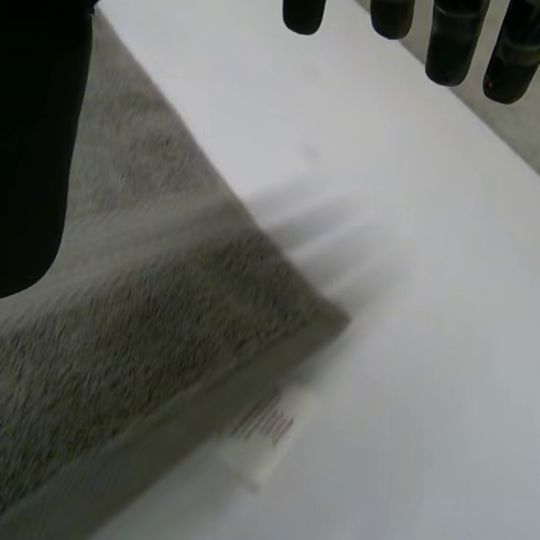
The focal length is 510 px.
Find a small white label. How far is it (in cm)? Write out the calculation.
Location: (254, 443)
Opposite edges: (246, 411), (290, 444)
Size in the image = √((290 - 246)² + (444 - 411)²) = 55 px
Real size ≈ 2.2 cm
Distance = focal length × real size / size in the image = 510 × 2.2 / 55 = 20.4 cm
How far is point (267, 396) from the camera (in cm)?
20.9
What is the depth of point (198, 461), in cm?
17.8
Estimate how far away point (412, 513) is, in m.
0.21
